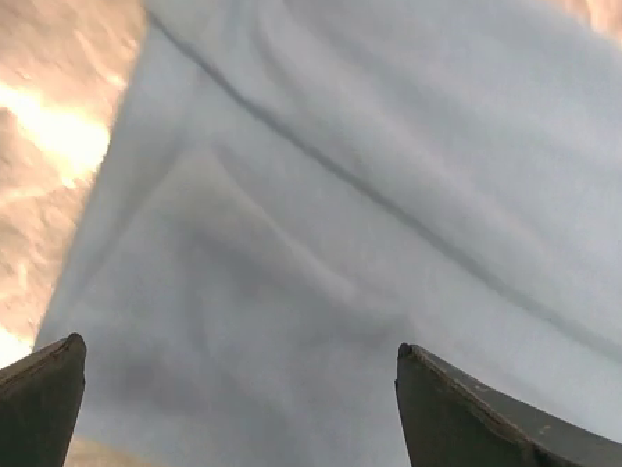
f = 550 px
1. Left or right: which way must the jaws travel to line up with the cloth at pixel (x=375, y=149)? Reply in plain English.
For alignment with the cloth at pixel (x=375, y=149), the direction of travel is right.
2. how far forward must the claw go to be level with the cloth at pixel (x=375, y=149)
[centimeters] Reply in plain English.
In the gripper's forward direction, the gap from the tips to the cloth at pixel (x=375, y=149) measures 11.8cm.
